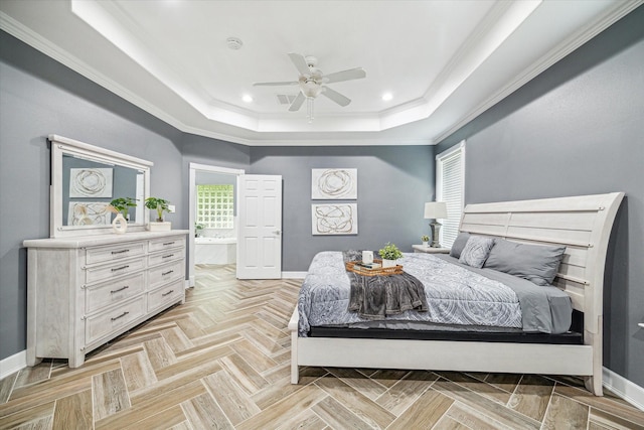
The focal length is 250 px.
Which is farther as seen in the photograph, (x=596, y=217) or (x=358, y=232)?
(x=358, y=232)

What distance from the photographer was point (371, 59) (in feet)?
9.18

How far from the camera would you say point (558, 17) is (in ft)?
6.05

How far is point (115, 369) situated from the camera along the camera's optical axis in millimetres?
1970

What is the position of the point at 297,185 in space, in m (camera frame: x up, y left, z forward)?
(0.58, 0.49, 4.88)

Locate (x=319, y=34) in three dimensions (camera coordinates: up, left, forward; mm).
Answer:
(1752, 24, 2393)

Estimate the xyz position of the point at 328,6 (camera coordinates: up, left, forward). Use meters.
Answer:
(1.74, -0.05, 2.06)

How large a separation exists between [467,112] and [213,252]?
5853 millimetres

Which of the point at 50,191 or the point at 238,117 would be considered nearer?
the point at 50,191

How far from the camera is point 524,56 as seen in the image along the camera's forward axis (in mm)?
2293

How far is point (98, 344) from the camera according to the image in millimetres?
2158

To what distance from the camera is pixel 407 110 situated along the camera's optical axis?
3939 mm

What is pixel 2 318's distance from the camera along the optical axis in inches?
73.4

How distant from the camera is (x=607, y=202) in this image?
1713mm

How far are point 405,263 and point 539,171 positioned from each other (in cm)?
156

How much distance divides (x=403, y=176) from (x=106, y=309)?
466cm

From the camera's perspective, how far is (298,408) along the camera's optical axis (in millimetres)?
1592

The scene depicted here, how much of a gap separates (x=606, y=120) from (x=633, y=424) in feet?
6.52

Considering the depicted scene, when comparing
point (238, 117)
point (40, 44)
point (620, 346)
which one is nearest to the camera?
point (620, 346)

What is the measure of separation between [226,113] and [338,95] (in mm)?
2138

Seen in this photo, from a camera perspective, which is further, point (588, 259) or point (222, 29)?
point (222, 29)

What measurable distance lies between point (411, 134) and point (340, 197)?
173 cm

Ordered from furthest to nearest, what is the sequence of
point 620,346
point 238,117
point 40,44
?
point 238,117
point 40,44
point 620,346
